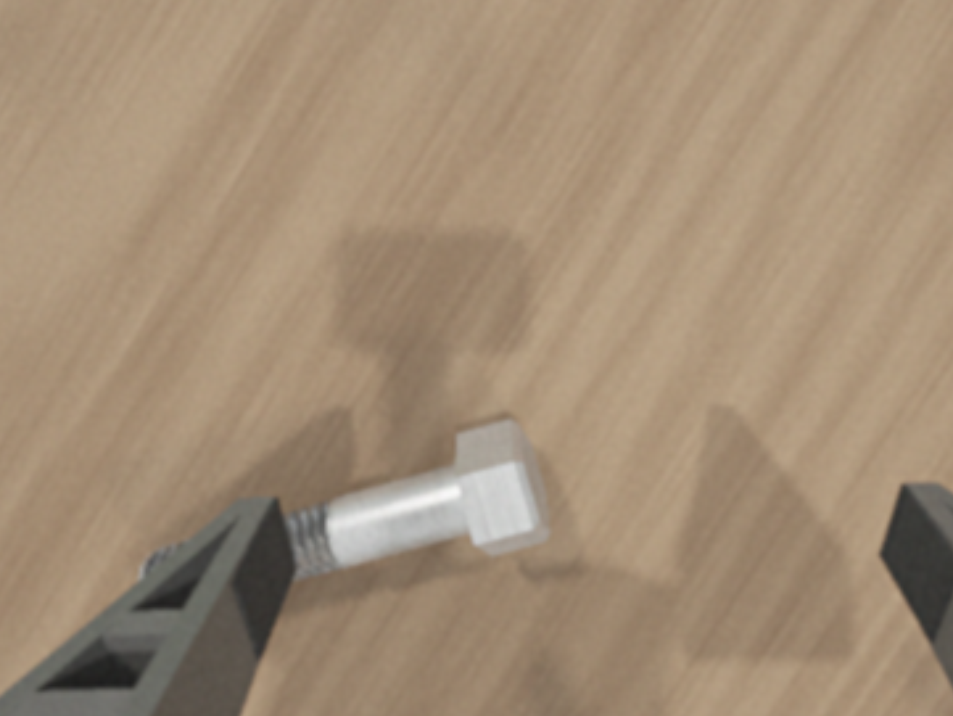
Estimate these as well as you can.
Input: depth from camera for the spot at 228,276
Options: 3.4 cm | 16.5 cm | 7.5 cm
Output: 16.5 cm
Input: Is the bolt at 426,508 within 2 cm of the gripper's line of approach?
Options: No | Yes
Output: No
Input: which way to nudge the arm for the spot at 281,284, left or right
Options: right | left
Output: left
Input: Is my end effector aligned on the spot at 228,276 inside 3 cm?
Options: No | Yes
Output: No
